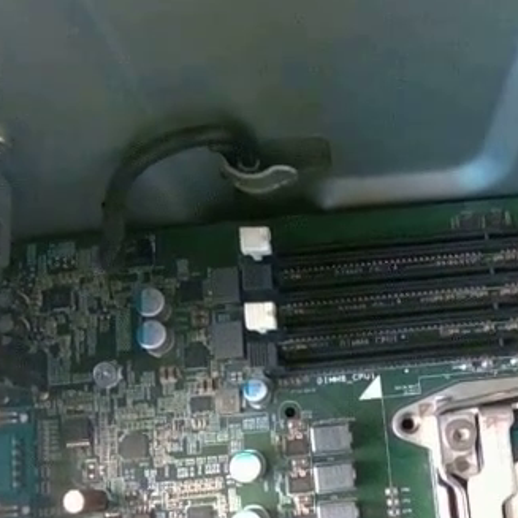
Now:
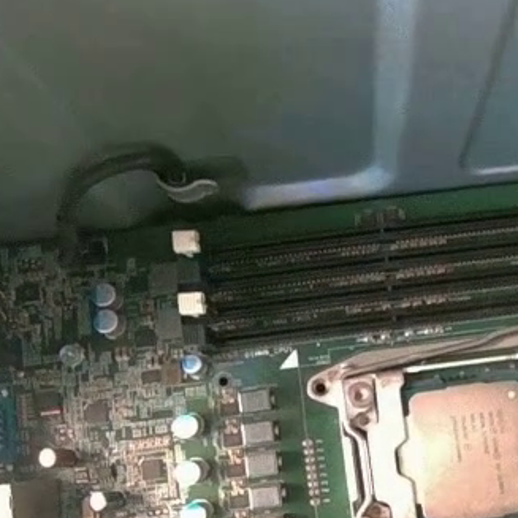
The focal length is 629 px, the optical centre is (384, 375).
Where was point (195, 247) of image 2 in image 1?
[266, 248]
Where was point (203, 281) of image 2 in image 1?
[274, 289]
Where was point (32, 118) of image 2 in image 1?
[86, 67]
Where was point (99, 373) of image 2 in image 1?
[139, 397]
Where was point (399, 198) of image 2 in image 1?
[506, 199]
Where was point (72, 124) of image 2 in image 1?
[134, 80]
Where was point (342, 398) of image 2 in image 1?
[437, 438]
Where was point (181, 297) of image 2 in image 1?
[248, 307]
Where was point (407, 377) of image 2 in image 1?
[517, 415]
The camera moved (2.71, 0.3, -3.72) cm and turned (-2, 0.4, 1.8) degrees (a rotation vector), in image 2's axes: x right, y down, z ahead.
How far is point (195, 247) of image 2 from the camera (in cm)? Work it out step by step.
Match in image 1: (266, 248)
Lens distortion: small
Without the rotation = (266, 248) rotated by (2, -0.4, -1.8) degrees = (256, 229)
Shift in x = 256 − 195 = 61 px
Pixels from centre = 256 − 384 = -128 px
Depth = (focal length × move right − pixels from centre × move ahead) ÷ shift = (629 × 2.71 − (-128) × (-3.72)) ÷ 61 = (1704.59 − 476.16) ÷ 61 = 1228.43 ÷ 61 = 20.1 cm
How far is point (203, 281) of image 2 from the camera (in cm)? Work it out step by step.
Match in image 1: (274, 289)
Lens distortion: small
Without the rotation = (274, 289) rotated by (2, -0.4, -1.8) degrees = (266, 270)
Shift in x = 266 − 203 = 63 px
Pixels from centre = 266 − 384 = -118 px
Depth = (focal length × move right − pixels from centre × move ahead) ÷ shift = (629 × 2.71 − (-118) × (-3.72)) ÷ 63 = (1704.59 − 438.96) ÷ 63 = 1265.63 ÷ 63 = 20.1 cm
